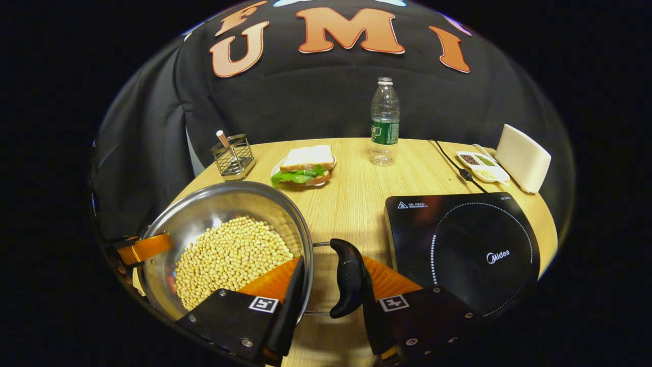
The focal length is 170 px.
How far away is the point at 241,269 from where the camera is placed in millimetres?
167

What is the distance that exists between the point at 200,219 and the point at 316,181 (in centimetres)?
23.7

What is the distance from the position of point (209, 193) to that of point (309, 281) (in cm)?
21.9

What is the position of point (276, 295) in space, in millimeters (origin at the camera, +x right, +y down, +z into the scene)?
(-31, 75, 75)

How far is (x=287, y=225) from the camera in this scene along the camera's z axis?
7.35 inches

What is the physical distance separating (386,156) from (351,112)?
0.286 metres

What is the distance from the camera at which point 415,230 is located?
16.1cm

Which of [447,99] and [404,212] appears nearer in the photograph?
[404,212]

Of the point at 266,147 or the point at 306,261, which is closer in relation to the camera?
the point at 306,261

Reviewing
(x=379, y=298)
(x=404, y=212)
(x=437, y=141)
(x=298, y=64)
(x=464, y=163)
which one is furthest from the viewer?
(x=437, y=141)

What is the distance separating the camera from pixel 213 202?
218mm

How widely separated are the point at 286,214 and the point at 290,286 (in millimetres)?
100

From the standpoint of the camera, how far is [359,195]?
30.2 centimetres

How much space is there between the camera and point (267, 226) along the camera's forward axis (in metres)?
0.221

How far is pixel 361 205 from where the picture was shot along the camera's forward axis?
0.280m

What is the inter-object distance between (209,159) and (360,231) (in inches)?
29.23

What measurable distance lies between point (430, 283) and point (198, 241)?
324 millimetres

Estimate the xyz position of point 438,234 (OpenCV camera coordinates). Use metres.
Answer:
(0.127, 0.061, 0.147)

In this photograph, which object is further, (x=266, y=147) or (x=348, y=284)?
(x=266, y=147)

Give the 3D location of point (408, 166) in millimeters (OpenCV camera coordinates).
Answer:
(202, -58, 367)

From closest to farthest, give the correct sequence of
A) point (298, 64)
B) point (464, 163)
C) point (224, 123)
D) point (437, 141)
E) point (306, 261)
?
point (306, 261), point (464, 163), point (298, 64), point (437, 141), point (224, 123)

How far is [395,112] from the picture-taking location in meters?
0.291

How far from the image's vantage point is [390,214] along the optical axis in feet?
0.617
